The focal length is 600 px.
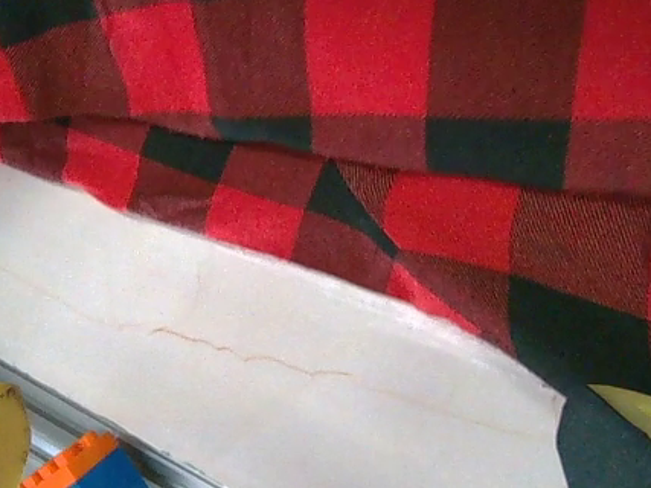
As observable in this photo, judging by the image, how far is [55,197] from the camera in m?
0.28

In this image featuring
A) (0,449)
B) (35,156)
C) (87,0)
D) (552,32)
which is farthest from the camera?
(35,156)

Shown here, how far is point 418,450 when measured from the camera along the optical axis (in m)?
0.24

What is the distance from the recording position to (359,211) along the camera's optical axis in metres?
0.20

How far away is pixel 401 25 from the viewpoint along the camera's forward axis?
170mm

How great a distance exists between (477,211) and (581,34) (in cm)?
5.7

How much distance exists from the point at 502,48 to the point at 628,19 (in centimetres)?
3.1

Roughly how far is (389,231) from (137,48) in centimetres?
10.7

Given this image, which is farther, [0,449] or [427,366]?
[427,366]

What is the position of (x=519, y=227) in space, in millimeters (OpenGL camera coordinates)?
(58, 5, -183)

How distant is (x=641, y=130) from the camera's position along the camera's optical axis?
0.16 m

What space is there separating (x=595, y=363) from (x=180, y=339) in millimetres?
171

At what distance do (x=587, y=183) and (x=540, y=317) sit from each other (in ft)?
0.14

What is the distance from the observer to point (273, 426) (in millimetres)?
267

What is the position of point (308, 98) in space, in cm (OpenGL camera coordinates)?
(-0.5, 4.7, -18.9)

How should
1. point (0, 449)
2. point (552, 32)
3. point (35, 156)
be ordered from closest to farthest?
point (0, 449) < point (552, 32) < point (35, 156)

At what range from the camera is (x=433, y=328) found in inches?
8.90

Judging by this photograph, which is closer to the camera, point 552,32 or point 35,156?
point 552,32

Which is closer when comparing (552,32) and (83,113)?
(552,32)

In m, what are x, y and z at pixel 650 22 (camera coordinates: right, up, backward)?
(0.082, 0.056, -0.152)

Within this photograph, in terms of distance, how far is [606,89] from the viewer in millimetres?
159

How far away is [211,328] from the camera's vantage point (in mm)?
265

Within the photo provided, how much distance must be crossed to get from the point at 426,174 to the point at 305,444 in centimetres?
13.6
